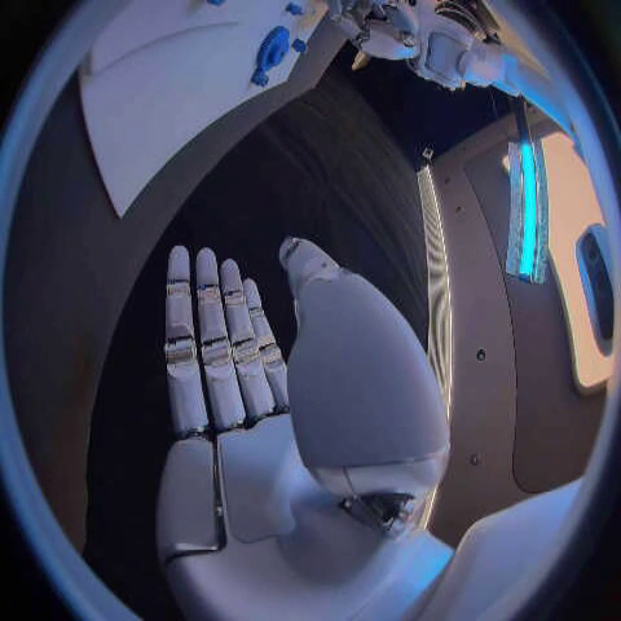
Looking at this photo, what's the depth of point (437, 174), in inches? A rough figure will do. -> About 68 in.
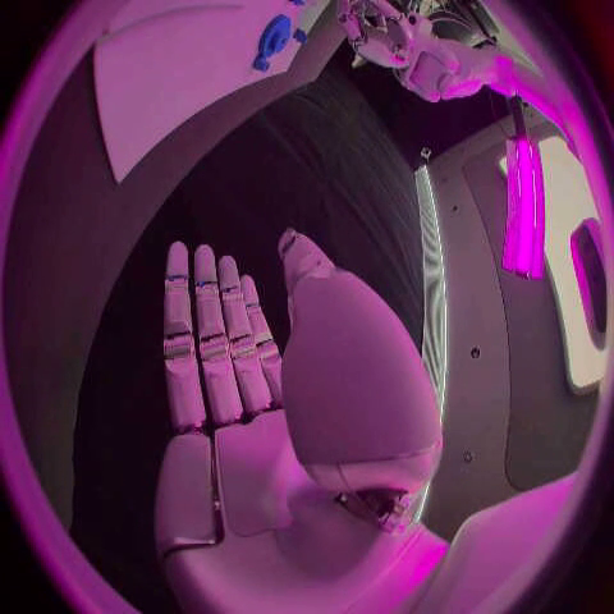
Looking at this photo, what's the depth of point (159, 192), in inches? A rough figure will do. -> About 7 in.
